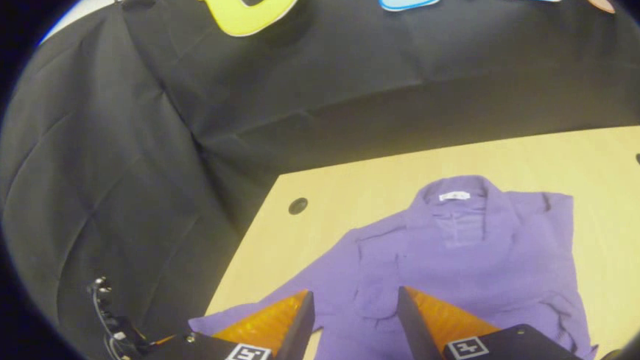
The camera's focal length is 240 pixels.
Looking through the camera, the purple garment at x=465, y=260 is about 10.5 inches away.
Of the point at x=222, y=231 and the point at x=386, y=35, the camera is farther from the point at x=222, y=231.
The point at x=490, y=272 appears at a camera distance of 9.0 inches.
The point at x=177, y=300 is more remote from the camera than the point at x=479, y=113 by 17.4 inches.
